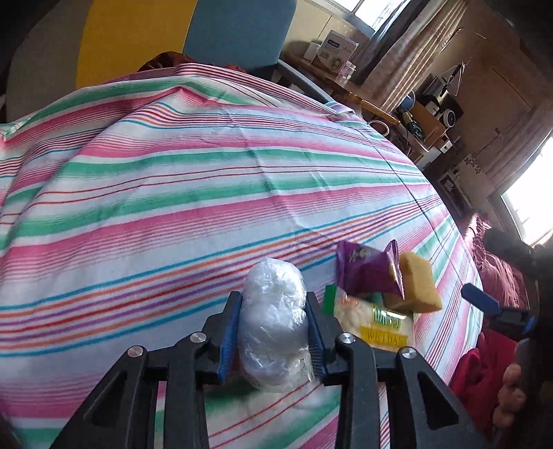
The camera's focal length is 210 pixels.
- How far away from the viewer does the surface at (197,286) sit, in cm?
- Estimated at 12.2 cm.
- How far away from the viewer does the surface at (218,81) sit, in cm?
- Estimated at 21.7 cm.
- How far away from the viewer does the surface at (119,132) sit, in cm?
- Estimated at 13.7 cm.
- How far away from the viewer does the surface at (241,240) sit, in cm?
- Estimated at 15.2 cm.
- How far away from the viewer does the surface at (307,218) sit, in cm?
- Estimated at 19.3 cm.
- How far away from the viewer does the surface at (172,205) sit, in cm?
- Estimated at 14.2 cm.
